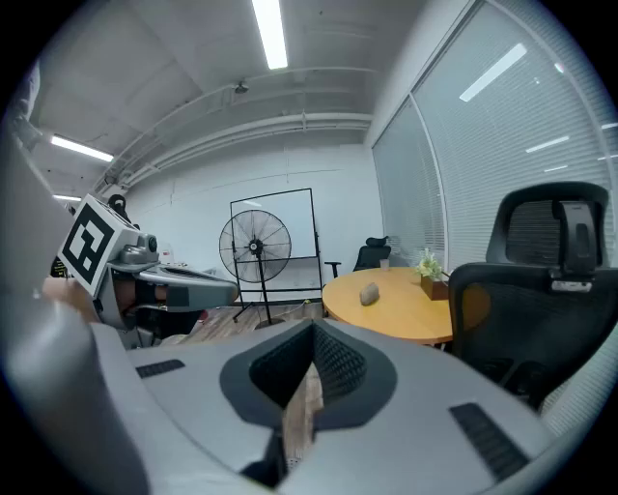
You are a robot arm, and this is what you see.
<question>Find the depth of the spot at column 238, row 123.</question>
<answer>Approximately 1.60m.</answer>
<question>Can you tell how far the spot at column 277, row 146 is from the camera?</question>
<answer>Approximately 2.09m.</answer>
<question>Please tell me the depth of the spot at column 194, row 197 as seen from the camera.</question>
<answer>Approximately 2.17m.</answer>
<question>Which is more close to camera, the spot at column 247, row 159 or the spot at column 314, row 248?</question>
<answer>The spot at column 314, row 248.</answer>
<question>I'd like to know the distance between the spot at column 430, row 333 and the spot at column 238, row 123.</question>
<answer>Approximately 2.84m.</answer>
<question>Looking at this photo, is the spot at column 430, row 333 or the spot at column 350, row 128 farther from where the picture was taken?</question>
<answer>The spot at column 350, row 128.</answer>
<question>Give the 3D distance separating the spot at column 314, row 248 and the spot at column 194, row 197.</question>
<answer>Approximately 2.39m.</answer>
